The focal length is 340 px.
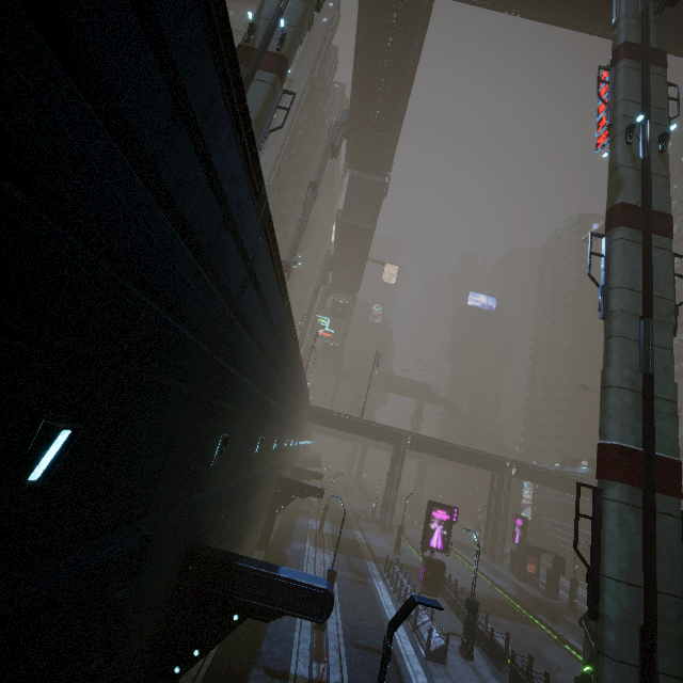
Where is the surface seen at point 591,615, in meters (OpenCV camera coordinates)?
(6.77, 7.40, 9.23)

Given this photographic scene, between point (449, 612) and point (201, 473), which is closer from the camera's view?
point (201, 473)

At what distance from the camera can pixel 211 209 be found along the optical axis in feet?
16.1

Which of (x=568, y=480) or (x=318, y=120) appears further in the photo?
(x=318, y=120)

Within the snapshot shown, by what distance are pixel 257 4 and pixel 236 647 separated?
207 feet

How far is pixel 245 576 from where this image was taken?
789cm

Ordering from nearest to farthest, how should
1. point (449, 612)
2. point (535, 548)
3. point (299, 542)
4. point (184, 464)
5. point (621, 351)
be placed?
point (184, 464), point (621, 351), point (449, 612), point (299, 542), point (535, 548)

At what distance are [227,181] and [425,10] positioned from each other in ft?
109

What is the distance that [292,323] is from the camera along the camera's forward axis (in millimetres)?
17406

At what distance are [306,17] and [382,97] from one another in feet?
69.8

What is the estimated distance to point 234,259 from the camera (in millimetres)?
6234

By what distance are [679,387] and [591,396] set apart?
2557cm

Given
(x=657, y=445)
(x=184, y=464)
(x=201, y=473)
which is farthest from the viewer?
(x=657, y=445)

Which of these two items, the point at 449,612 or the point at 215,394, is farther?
the point at 449,612

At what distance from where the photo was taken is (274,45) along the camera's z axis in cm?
1405

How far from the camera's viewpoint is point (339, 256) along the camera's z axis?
58.4 meters

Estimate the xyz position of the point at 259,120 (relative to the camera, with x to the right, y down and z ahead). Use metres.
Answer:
(-3.12, -8.46, 13.05)

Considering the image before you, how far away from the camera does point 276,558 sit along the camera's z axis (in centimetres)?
2317

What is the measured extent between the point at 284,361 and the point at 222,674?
35.9 ft

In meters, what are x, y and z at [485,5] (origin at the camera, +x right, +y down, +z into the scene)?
(10.96, -25.63, 26.08)

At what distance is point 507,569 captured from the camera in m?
38.9

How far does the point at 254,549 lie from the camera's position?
23.8m

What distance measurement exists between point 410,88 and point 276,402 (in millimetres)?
33800
